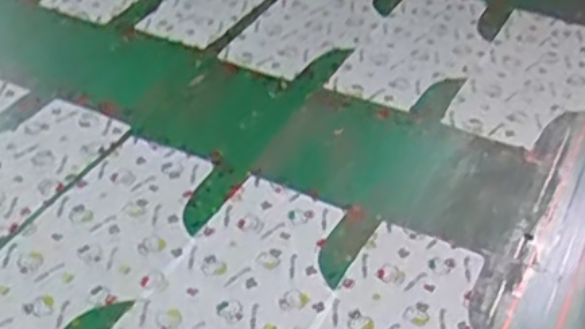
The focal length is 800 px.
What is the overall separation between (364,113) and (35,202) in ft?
1.388

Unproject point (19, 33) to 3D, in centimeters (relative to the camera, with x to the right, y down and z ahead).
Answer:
(-40.4, -19.2, 121.6)

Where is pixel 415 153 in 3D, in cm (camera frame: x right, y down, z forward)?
(15.0, -1.3, 97.0)

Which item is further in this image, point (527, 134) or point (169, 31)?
point (169, 31)

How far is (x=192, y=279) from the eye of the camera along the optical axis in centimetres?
79.8

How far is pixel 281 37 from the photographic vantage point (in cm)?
121.6

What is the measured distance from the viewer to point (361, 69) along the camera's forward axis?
1130 millimetres

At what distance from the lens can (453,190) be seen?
900 millimetres

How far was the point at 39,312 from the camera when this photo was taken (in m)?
0.761

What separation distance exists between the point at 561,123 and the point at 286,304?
0.483m

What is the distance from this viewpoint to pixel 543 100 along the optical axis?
1072mm

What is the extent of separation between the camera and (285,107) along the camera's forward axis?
1.060 meters

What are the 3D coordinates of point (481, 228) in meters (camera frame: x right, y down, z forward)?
(0.208, 0.071, 0.865)

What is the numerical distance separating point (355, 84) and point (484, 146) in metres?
0.204

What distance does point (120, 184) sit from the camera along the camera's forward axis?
918 millimetres

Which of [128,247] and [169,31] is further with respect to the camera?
[169,31]

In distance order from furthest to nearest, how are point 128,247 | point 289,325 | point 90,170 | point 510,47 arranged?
point 510,47
point 90,170
point 128,247
point 289,325

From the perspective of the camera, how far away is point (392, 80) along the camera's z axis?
1104mm

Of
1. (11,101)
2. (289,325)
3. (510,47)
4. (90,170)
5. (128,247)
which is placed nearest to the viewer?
(289,325)

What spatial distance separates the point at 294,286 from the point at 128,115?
15.20 inches

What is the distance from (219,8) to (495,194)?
576mm

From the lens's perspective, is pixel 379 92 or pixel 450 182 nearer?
pixel 450 182

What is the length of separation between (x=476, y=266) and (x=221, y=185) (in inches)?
12.01
